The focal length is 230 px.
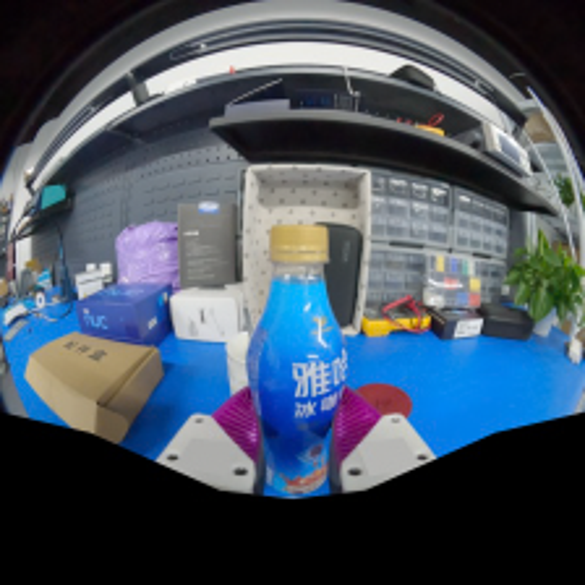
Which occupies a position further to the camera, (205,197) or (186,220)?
(205,197)

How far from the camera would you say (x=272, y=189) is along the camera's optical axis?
487 millimetres

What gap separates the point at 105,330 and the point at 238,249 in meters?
0.385

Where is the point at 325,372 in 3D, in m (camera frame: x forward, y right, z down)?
(0.096, 0.014, 0.036)

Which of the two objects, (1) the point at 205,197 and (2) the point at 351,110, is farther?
(1) the point at 205,197

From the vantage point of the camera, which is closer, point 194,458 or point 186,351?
point 194,458

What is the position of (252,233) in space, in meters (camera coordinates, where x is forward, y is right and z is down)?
(0.462, -0.088, -0.120)

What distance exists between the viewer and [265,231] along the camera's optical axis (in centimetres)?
51.2

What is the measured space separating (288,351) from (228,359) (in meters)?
0.157

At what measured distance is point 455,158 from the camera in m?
0.367

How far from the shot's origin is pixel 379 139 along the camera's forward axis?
40.1cm

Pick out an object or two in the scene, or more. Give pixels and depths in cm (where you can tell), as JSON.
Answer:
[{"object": "blue box", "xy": [124, 312], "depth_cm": 31.0}, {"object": "cardboard box", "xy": [90, 379]}, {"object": "purple container", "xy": [150, 254], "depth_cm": 47.5}, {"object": "blue bottle", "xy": [299, 366], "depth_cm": 9.3}, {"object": "blue table", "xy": [445, 387], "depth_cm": 27.9}, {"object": "green plant", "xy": [547, 275]}]

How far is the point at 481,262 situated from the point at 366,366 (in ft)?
1.706

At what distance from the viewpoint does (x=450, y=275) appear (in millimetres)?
483

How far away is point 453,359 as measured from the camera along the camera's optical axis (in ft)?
1.170

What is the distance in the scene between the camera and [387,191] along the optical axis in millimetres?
488

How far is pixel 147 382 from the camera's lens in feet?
0.818

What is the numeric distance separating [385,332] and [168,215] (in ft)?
2.571
